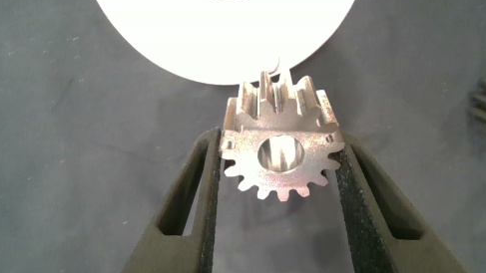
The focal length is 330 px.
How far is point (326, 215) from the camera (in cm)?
23.9
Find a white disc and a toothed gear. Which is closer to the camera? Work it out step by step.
White disc: at (215, 39), depth ≈ 17.0 cm
Toothed gear: at (279, 115), depth ≈ 10.2 cm
Comparison: 10.2 < 17.0
Closer to the camera: toothed gear
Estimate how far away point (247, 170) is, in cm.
11.3
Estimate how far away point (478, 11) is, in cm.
18.4
